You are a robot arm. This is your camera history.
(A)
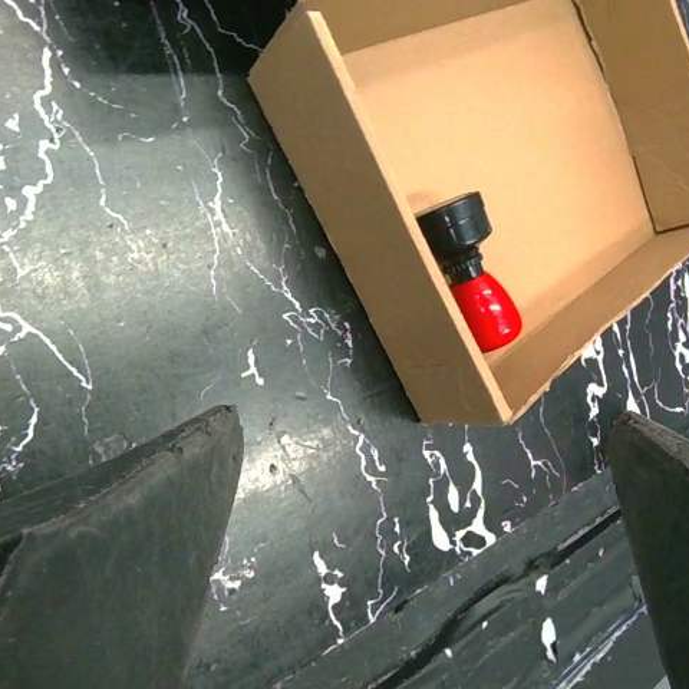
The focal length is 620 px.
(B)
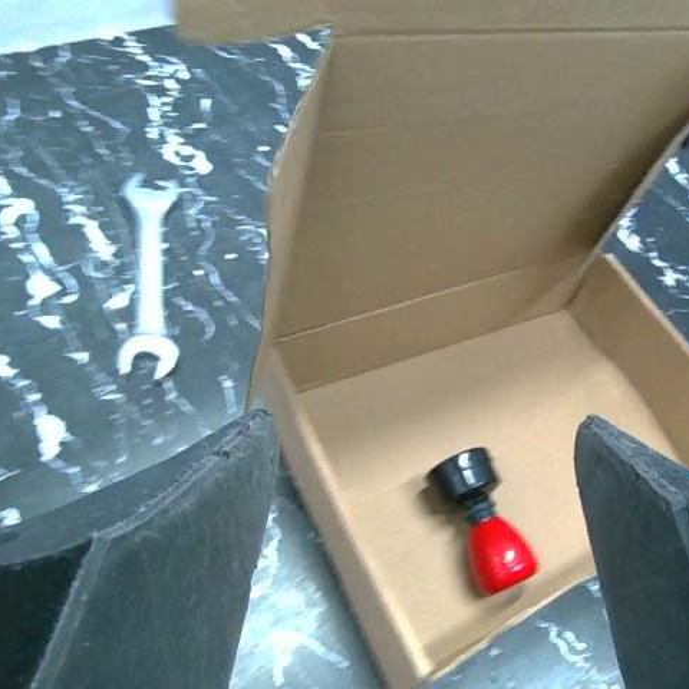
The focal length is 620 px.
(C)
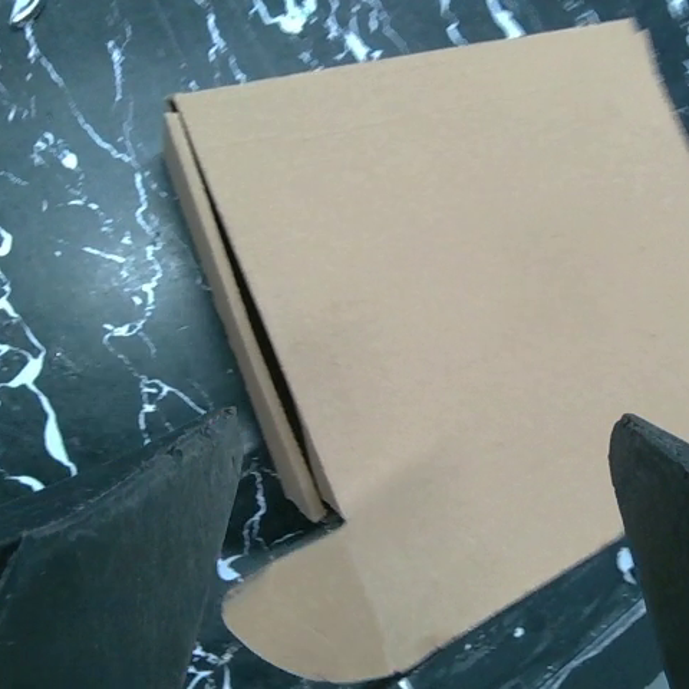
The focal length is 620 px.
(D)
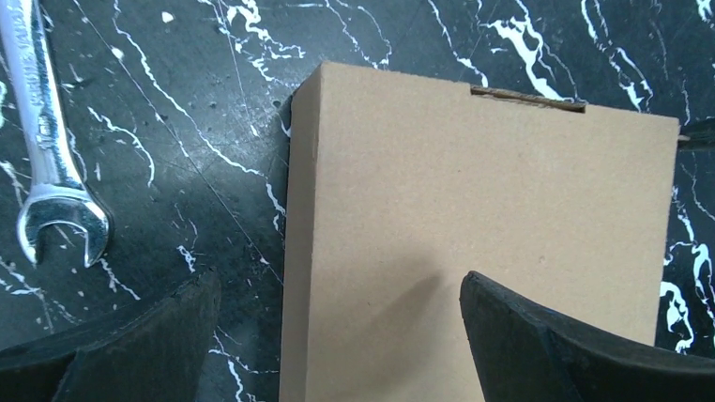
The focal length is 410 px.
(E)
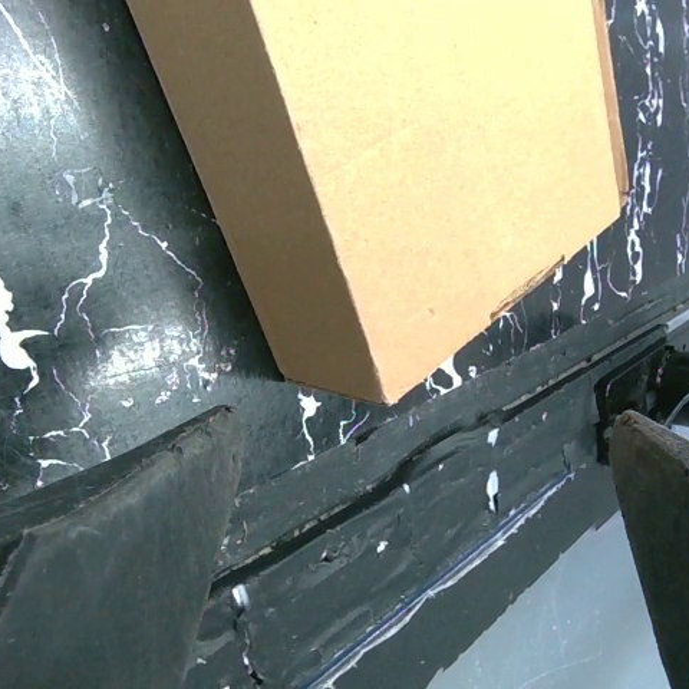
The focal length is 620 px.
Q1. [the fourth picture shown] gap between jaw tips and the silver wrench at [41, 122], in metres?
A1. 0.137 m in a straight line.

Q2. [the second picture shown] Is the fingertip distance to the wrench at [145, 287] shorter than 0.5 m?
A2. yes

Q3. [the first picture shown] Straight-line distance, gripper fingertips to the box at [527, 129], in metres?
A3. About 0.280 m from the box at [527, 129].

